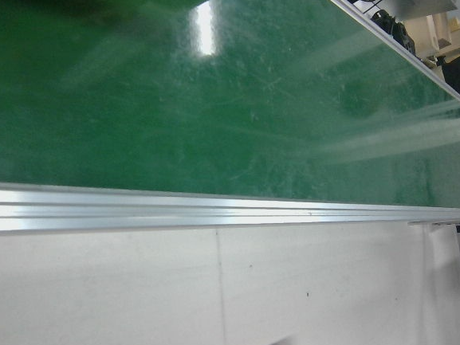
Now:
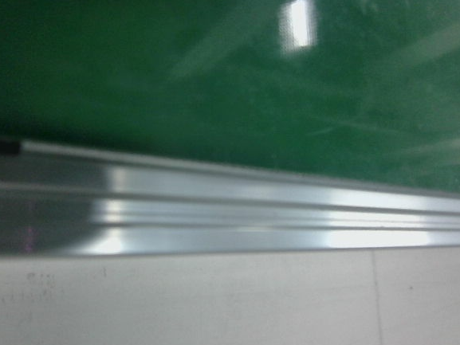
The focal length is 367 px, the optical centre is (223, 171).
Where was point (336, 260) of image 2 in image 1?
[184, 247]
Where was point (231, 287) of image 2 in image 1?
[87, 271]
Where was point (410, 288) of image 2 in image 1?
[250, 266]
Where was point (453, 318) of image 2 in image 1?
[286, 288]
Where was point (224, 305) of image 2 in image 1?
[80, 286]
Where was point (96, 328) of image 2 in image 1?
out of view
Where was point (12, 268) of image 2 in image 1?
out of view
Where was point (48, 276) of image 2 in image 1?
out of view
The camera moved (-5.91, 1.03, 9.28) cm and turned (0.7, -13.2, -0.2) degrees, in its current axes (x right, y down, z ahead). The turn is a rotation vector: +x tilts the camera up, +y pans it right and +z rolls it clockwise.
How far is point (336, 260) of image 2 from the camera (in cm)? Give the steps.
Match in image 1: (184, 247)
Lens distortion: small
Without the rotation = (184, 247) rotated by (-0.7, 13.2, 0.2) degrees = (269, 252)
Disparity in x = 269 - 336 = -67 px
Pixels from centre = 269 - 223 = 46 px
Depth = (focal length * move right - pixels from centre * move ahead) / disparity = (367 * (-5.91) - 46 * 9.28) / (-67) = (-2168.97 - 426.88) / (-67) = -2595.85 / (-67) = 38.7 cm
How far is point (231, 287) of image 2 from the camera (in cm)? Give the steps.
Match in image 1: (87, 271)
Lens distortion: small
Without the rotation = (87, 271) rotated by (-0.7, 13.2, 0.2) degrees = (176, 270)
Disparity in x = 176 - 231 = -55 px
Pixels from centre = 176 - 223 = -47 px
Depth = (focal length * move right - pixels from centre * move ahead) / disparity = (367 * (-5.91) - (-47) * 9.28) / (-55) = (-2168.97 - (-436.16)) / (-55) = -1732.81 / (-55) = 31.5 cm
